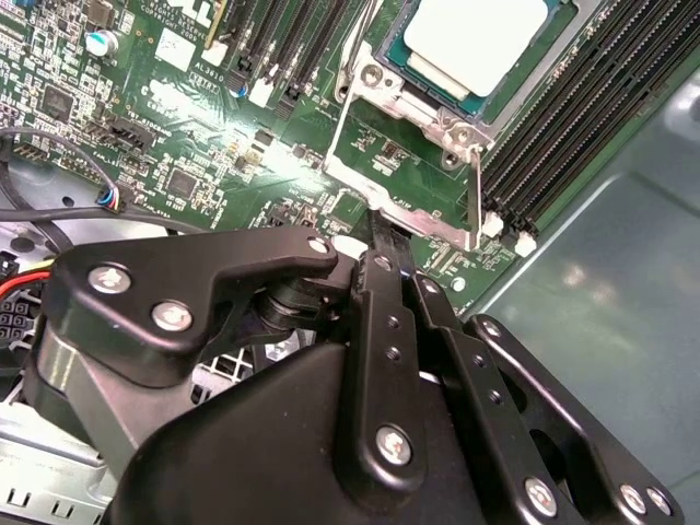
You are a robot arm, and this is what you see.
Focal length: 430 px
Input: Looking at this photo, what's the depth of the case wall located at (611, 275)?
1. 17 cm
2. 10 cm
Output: 1
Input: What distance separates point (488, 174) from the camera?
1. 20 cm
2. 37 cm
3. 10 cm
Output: 1
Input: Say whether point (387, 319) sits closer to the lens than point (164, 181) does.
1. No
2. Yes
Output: 2
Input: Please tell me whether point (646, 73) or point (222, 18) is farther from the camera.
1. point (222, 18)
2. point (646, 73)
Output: 2
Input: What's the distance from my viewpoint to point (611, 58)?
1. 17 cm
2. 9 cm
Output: 1
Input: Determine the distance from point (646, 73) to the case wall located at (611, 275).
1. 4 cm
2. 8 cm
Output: 2
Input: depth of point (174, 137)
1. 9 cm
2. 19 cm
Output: 2
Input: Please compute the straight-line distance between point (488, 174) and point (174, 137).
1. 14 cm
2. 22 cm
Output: 1
